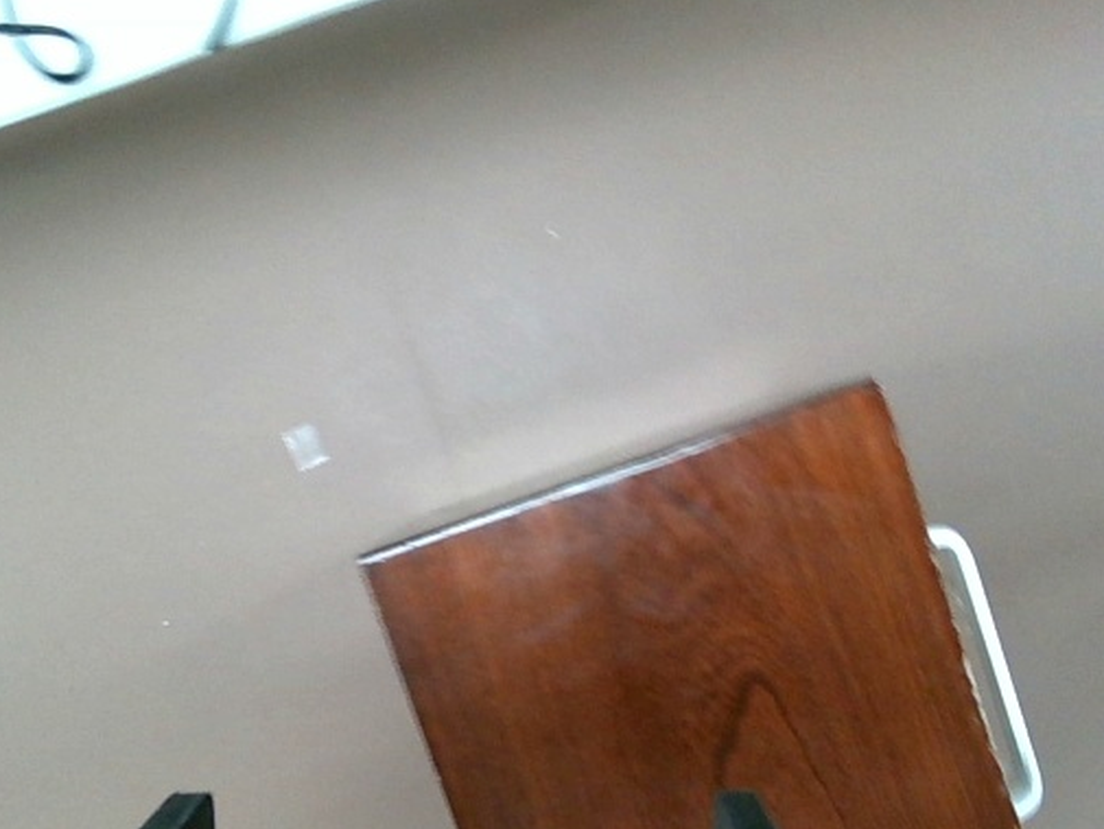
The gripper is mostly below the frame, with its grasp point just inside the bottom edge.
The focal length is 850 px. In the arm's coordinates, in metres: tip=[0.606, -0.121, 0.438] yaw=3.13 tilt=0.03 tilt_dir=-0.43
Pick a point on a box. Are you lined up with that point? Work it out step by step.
Box: pixel (729, 703)
Going straight down, the gripper lands at: (511, 588)
Gap right in the picture ≈ 0.101 m
Gap up in the picture ≈ -0.056 m
Picture right, in the arm's axes = (cos(yaw), sin(yaw)) = (cos(3.13), sin(3.13)) = (-1.000, 0.012)
Picture up, in the arm's axes = (-sin(yaw), cos(yaw)) = (-0.012, -1.000)
Move = gap right * picture right + gap up * picture up = 0.101 * (-1.000, 0.012) + (-0.056) * (-0.012, -1.000) = (-0.100, 0.057) m
New position = tip + move = (0.606, -0.121) + (-0.100, 0.057) = (0.506, -0.064) m
Distance to move = sqrt((-0.100)^2 + 0.057^2) = 0.115 m
Lined up (within 0.02 m)? 0.115 >= 0.02, so no
